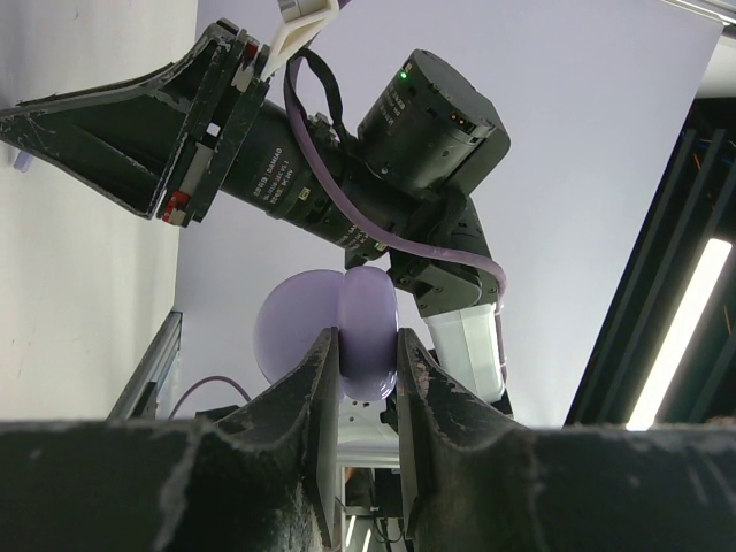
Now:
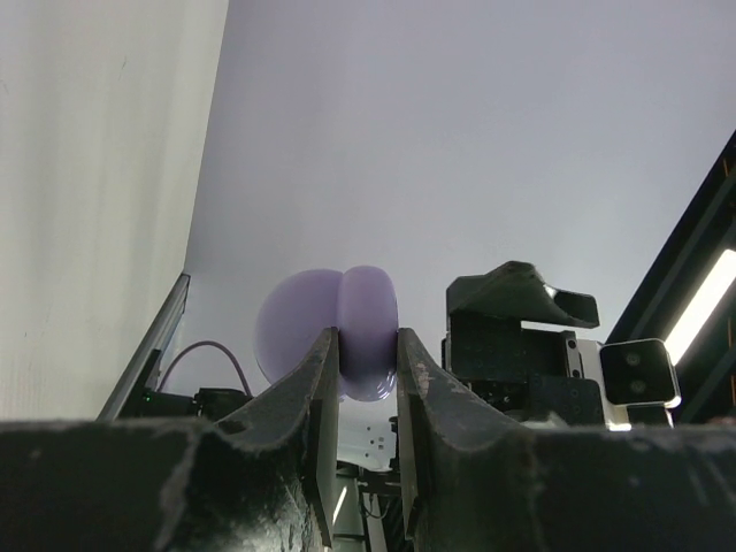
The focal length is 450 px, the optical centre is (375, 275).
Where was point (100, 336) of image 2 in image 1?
[90, 358]
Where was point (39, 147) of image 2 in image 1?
[15, 168]
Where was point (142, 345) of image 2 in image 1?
[135, 377]
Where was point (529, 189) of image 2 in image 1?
[498, 194]
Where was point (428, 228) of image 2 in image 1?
hidden
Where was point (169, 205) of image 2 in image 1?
[152, 239]
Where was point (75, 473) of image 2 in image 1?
on the gripper
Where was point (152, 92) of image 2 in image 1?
hidden
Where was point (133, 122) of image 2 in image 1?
hidden
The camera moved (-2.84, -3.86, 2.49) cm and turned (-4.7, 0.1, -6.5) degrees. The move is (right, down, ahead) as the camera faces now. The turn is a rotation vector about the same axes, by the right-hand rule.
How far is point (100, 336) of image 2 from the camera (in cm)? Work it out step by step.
Match in image 1: (90, 358)
Lens distortion: small
With the camera's turn undone = (90, 358) rotated by (4.7, -0.1, 6.5) degrees = (86, 288)
Disparity in y = 288 - 336 = -48 px
Pixels from centre = 288 - 275 = 13 px
Depth = (focal length · move down - pixels from centre · move ahead) / disparity = (450 · (-3.86) - 13 · 2.49) / (-48) = (-1737 - 32.37) / (-48) = -1769.37 / (-48) = 36.9 cm
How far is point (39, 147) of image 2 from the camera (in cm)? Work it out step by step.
Match in image 1: (15, 168)
Lens distortion: small
With the camera's turn undone = (15, 168) rotated by (4.7, -0.1, 6.5) degrees = (21, 86)
Disparity in y = 86 - 147 = -61 px
Pixels from centre = 86 - 275 = -189 px
Depth = (focal length · move down - pixels from centre · move ahead) / disparity = (450 · (-3.86) - (-189) · 2.49) / (-61) = (-1737 - (-470.61)) / (-61) = -1266.39 / (-61) = 20.8 cm
